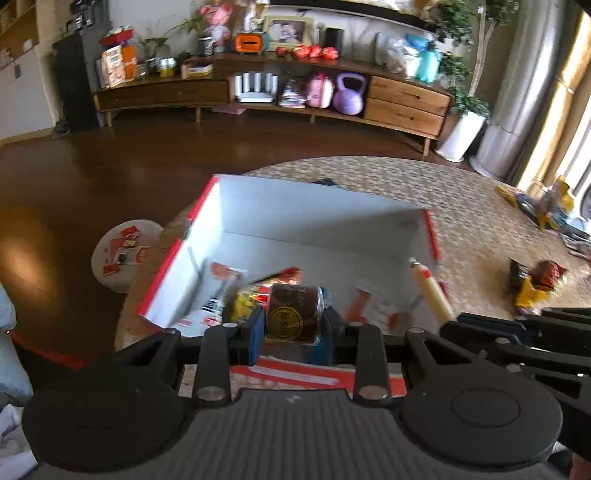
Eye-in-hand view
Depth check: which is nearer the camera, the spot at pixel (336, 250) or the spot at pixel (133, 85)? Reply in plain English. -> The nearer one is the spot at pixel (336, 250).
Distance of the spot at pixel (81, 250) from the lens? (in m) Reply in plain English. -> The spot at pixel (81, 250) sits about 1.00 metres away.
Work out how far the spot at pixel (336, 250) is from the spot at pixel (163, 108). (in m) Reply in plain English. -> 2.20 metres or so.
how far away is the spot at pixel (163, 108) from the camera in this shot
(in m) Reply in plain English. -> Somewhere near 1.90 metres.
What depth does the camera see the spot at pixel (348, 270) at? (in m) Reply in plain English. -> It's 0.38 metres away.
